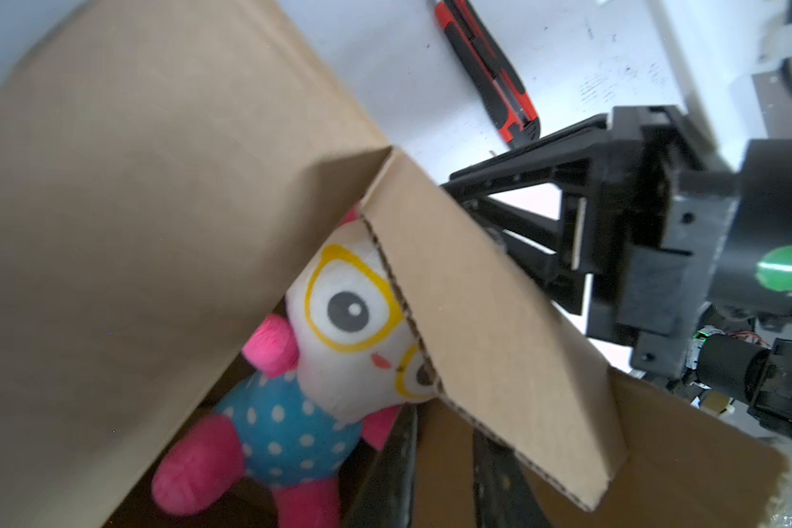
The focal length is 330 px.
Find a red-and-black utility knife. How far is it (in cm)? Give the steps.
Pixel: (508, 105)
Edge pixels: (455, 53), (490, 35)
Size in pixels = sqrt((490 - 455)^2 + (53 - 35)^2) = 39 px
Physical size: about 3.4 cm
Distance = focal length * physical size / size in pixels = 330 * 3.4 / 39 = 28.8 cm
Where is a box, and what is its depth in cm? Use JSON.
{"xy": [183, 153], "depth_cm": 7.1}
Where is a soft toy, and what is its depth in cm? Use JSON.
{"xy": [337, 360], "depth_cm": 13.9}
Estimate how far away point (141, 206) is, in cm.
6.9
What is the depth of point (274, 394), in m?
0.157
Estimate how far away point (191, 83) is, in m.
0.068
